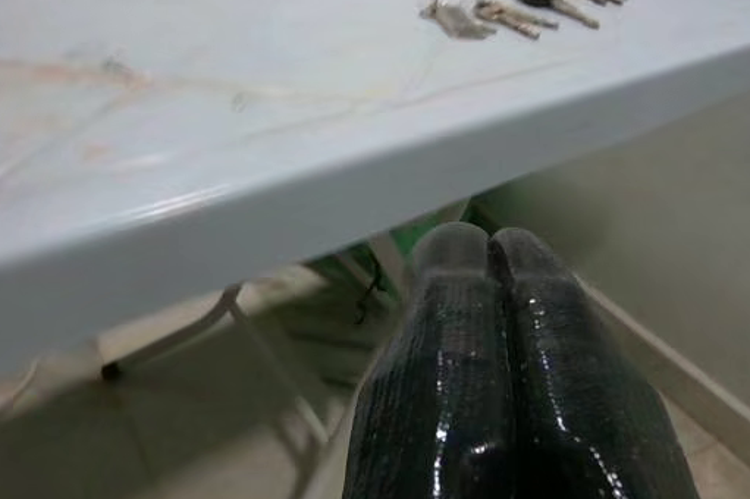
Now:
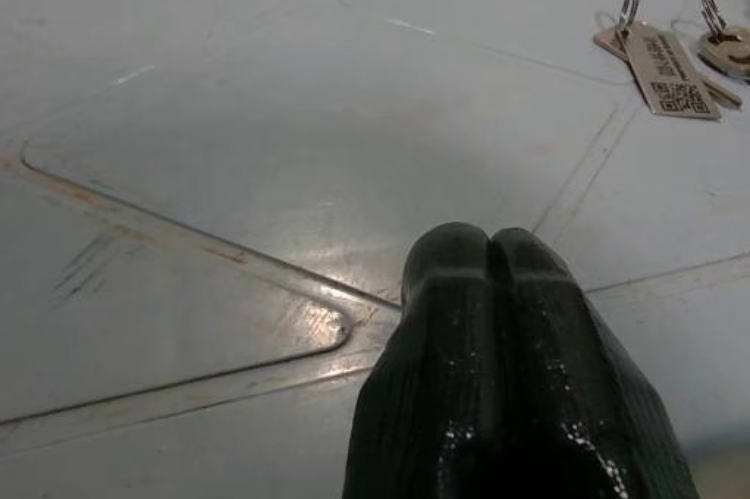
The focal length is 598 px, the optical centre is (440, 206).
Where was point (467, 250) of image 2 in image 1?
on the gripper
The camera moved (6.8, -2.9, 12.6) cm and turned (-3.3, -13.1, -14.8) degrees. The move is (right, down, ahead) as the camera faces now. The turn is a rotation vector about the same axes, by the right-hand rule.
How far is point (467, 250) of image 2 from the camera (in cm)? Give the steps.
In image 1: it moves with the camera, so can't triangulate
Estimated depth ≈ 9.4 cm
